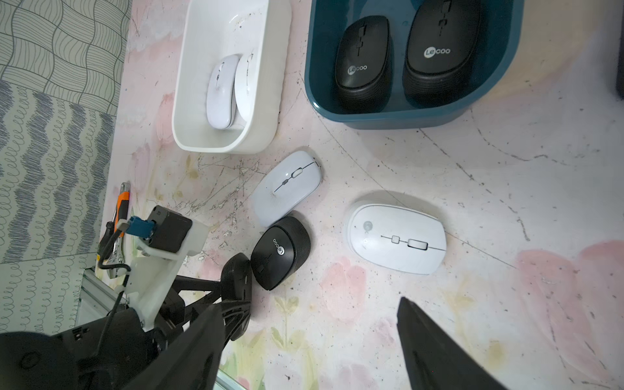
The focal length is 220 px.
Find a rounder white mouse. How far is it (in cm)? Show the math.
Position in the image: (245, 83)
Opposite edges: (243, 118), (246, 53)
Apparent size = √((246 − 243)² + (118 − 53)²) = 65 px
Real size ≈ 9.1 cm
Depth = focal length × real size / apparent size = 220 × 9.1 / 65 = 30.8 cm
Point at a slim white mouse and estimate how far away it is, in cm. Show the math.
Position in the image: (293, 179)
Opposite edges: (254, 211), (315, 161)
Apparent size = √((315 − 254)² + (211 − 161)²) = 79 px
Real size ≈ 10.5 cm
Depth = focal length × real size / apparent size = 220 × 10.5 / 79 = 29.2 cm
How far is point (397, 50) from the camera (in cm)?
24.0
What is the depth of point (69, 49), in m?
0.515
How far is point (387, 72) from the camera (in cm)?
22.8
